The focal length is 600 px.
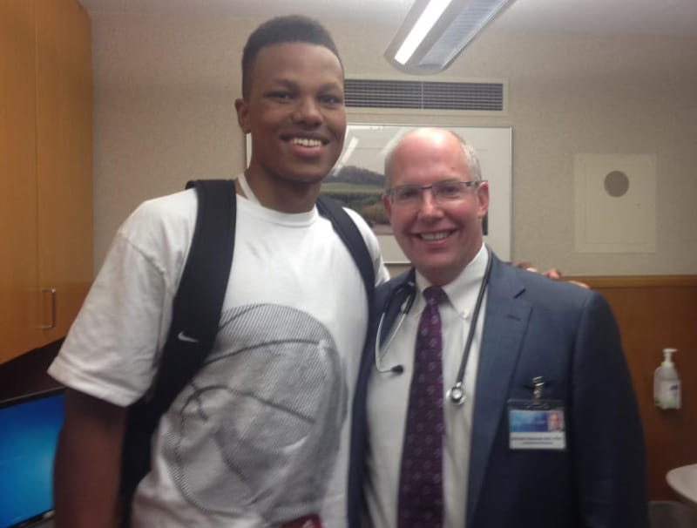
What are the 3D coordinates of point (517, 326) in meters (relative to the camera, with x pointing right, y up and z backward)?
(0.37, -0.14, -1.33)

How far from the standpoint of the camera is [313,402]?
1219mm

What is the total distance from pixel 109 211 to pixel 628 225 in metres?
2.43

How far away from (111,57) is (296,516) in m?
2.21

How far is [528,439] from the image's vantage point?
1246 millimetres

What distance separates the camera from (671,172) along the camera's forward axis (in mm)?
2973

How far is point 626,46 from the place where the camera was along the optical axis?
292cm

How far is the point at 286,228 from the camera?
129 cm

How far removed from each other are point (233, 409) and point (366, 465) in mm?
418

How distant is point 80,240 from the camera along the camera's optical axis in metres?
2.44

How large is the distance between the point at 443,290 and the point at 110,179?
180cm

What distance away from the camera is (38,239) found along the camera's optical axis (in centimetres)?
201

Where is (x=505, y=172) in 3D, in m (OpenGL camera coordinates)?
(0.74, 0.43, -2.82)

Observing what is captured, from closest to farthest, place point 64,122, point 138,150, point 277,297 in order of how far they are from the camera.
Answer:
point 277,297
point 64,122
point 138,150

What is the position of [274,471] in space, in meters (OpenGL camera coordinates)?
(-0.14, -0.41, -1.18)

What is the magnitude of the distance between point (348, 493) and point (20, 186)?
136 centimetres

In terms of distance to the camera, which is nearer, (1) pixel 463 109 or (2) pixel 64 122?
(2) pixel 64 122

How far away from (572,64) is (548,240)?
852 millimetres

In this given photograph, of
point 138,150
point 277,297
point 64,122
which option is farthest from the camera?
point 138,150

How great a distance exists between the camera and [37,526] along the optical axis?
80.1 inches

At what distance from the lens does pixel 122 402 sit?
1.13 meters

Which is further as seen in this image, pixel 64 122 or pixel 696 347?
pixel 696 347

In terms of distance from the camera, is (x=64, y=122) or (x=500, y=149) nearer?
(x=64, y=122)
